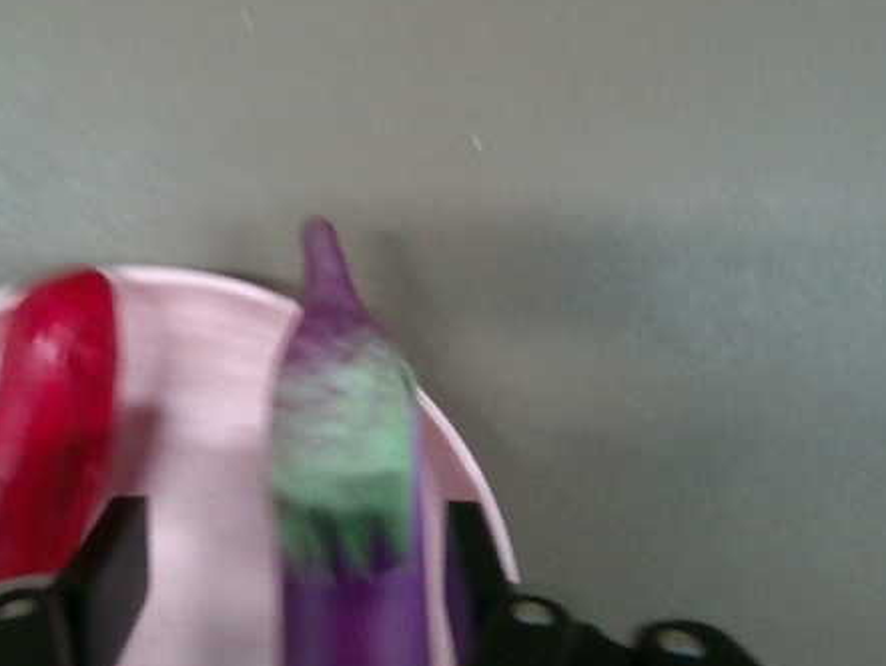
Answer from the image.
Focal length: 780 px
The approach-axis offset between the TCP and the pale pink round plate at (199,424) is 2 in.
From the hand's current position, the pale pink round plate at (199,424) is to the left.
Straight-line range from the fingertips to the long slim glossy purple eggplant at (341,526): 1 in.
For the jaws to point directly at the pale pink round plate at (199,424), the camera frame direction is up.
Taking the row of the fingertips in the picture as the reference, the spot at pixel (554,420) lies above it.
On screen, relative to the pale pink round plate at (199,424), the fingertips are lower.
